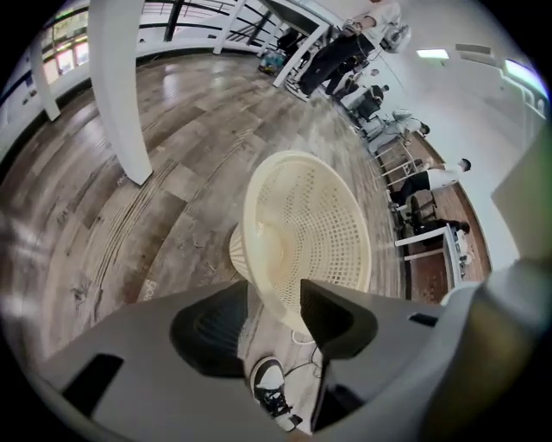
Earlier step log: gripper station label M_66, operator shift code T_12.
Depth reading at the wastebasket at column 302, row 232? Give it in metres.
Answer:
0.298 m.
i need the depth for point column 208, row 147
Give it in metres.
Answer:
0.378 m.
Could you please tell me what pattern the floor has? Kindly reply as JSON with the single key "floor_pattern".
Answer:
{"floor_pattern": "wood-grain planks"}
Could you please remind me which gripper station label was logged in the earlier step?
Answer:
M_66
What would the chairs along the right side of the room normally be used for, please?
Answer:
Chairs are normally used for sitting on.
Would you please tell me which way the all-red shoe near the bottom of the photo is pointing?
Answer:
The shoe is black and white, not red.
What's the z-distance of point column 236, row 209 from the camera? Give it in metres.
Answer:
0.377 m.
